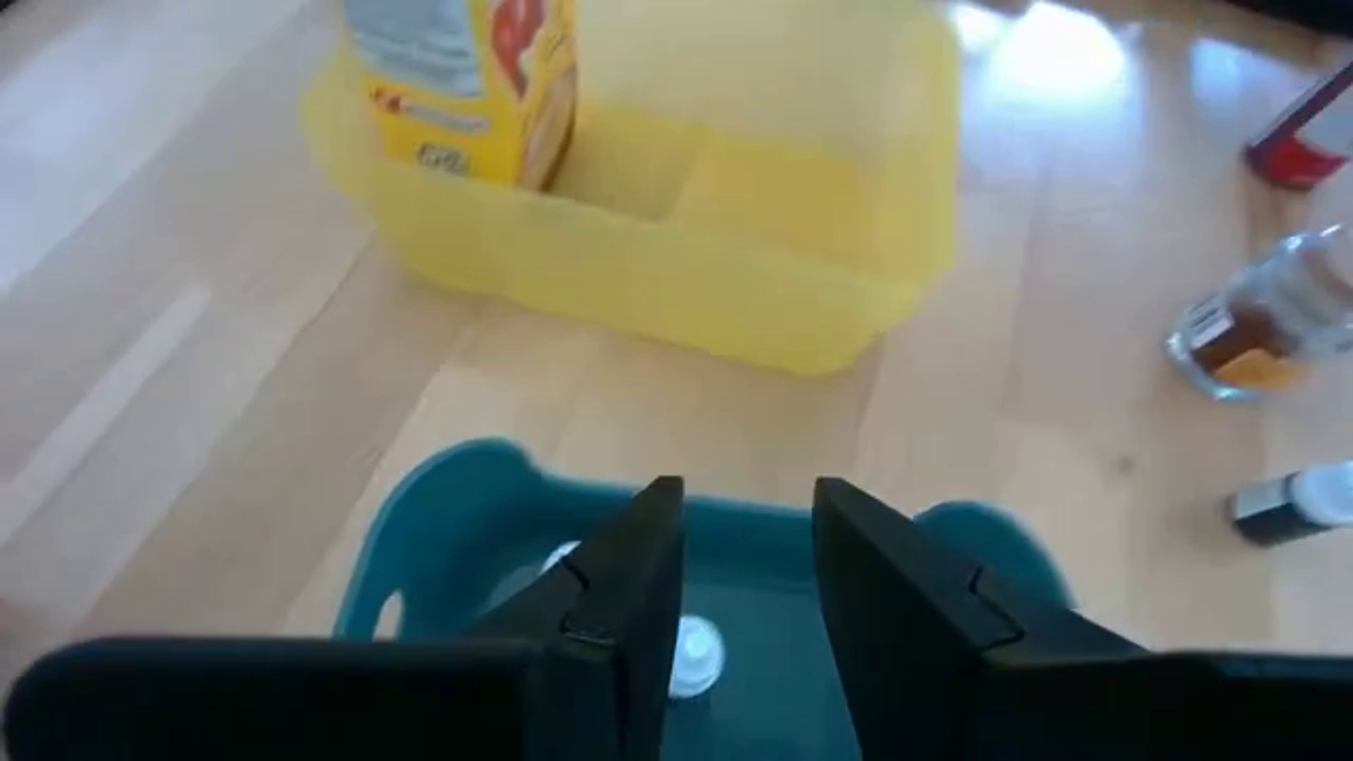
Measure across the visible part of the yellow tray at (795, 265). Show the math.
True size ~ 18.0 cm
Edges: (341, 187), (954, 187)
Size in the image = 954 - 341 = 613 px
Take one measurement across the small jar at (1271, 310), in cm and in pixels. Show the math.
True size ~ 3.7 cm
Edges: (1243, 271), (1310, 364)
Size in the image = sqrt((1310 - 1243)**2 + (364 - 271)**2) = 115 px
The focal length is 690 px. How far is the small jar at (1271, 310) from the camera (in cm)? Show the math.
Depth = focal length * true size / size in the image = 690 * 3.7 / 115 = 22.2 cm
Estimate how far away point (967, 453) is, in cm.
23.3
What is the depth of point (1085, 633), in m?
0.06
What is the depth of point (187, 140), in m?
0.26
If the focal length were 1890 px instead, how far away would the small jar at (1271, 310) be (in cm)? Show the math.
Depth = focal length * true size / size in the image = 1890 * 3.7 / 115 = 60.8 cm
